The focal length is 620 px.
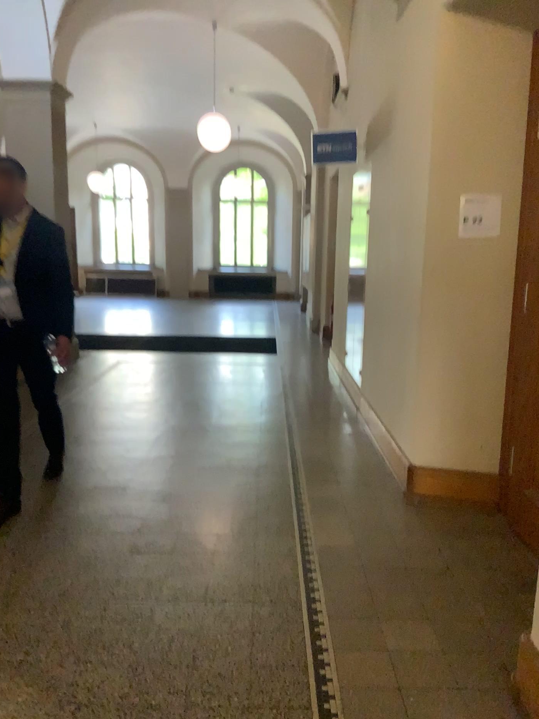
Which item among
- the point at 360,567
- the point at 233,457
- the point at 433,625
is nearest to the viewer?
the point at 433,625

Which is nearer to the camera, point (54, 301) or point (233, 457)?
point (54, 301)

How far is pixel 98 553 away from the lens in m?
2.93

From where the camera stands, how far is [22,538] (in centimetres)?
306

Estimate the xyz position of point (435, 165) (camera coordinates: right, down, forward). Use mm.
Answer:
(904, -1051, 3349)

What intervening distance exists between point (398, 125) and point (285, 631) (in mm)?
3114

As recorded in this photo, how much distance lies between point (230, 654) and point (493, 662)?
0.93m

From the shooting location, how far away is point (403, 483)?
3677 millimetres

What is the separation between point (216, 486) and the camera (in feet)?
12.4

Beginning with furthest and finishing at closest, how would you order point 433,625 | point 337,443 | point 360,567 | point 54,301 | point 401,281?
point 337,443, point 401,281, point 54,301, point 360,567, point 433,625

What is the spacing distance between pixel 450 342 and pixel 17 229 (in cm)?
246

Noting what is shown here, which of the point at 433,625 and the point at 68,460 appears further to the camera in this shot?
the point at 68,460

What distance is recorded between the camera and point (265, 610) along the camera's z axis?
8.13 feet

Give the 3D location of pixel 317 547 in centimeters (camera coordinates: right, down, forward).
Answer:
(23, 92, 303)

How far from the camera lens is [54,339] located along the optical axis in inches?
131

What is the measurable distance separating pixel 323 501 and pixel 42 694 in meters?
1.92

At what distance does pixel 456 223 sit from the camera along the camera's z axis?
3.34 metres

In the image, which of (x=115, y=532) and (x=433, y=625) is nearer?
(x=433, y=625)

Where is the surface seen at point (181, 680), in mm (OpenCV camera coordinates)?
(-296, 1079, 2086)

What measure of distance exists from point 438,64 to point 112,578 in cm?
305

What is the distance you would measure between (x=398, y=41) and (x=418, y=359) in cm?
211

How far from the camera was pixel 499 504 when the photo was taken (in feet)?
11.2

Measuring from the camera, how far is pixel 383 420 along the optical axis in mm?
4655
